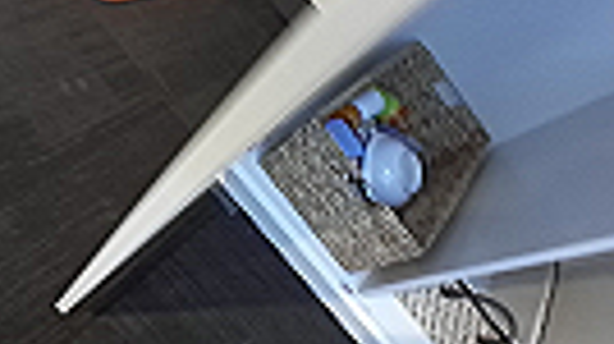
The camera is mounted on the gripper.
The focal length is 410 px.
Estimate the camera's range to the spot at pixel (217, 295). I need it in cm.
77.7 cm.
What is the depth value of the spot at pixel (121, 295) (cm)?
68.1 cm.
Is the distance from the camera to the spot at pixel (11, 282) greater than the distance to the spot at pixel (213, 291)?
No.
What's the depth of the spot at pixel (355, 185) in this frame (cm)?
70.9 cm.
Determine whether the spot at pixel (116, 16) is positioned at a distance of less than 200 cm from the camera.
Yes.
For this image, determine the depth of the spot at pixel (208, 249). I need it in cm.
79.7 cm.
